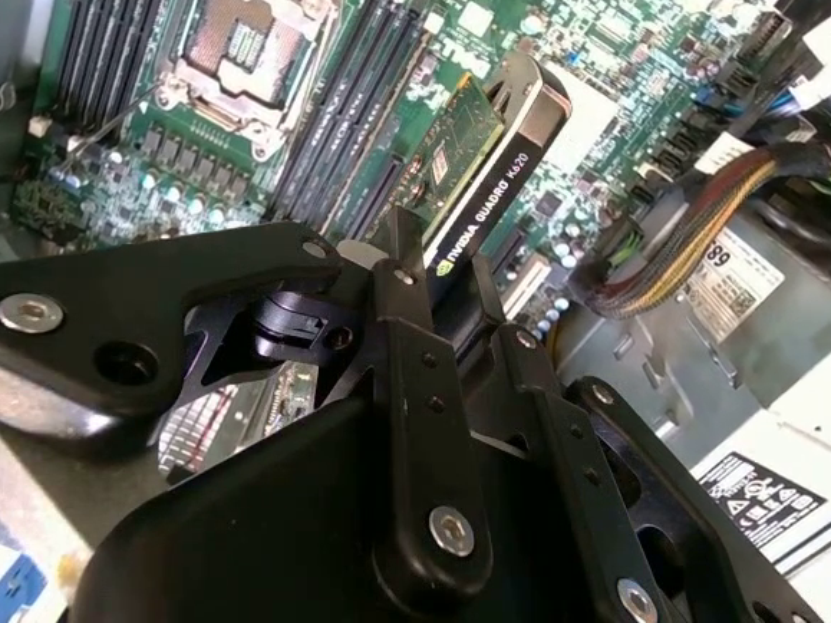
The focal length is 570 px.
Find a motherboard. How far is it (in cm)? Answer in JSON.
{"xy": [246, 78], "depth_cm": 29.1}
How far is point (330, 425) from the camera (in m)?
0.079
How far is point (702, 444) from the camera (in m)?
0.220
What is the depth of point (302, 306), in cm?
10.7
